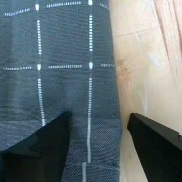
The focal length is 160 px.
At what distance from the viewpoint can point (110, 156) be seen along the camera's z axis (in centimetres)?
9.8

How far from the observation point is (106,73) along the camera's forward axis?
0.341 feet

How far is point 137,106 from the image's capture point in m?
0.105

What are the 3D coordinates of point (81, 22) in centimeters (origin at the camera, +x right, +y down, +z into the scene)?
(-0.7, -4.5, 10.7)

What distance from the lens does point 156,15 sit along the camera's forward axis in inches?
4.31

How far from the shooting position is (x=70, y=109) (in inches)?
4.00

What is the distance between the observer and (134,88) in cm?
10.6

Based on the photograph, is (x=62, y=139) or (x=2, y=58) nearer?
(x=62, y=139)

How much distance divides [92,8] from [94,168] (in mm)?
101

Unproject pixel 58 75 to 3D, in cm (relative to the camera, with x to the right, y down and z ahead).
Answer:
(-2.1, -1.0, 10.4)

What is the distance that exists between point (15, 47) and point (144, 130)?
0.099m

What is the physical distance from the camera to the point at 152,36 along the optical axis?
108 millimetres

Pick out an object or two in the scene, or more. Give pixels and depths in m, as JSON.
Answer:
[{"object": "hem", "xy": [89, 141], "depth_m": 0.098}]

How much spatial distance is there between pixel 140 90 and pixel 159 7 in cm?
5.6

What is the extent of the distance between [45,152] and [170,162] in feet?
0.158

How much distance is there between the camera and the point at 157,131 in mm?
76

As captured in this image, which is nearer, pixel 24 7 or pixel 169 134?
pixel 169 134

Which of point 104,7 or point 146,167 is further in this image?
point 104,7
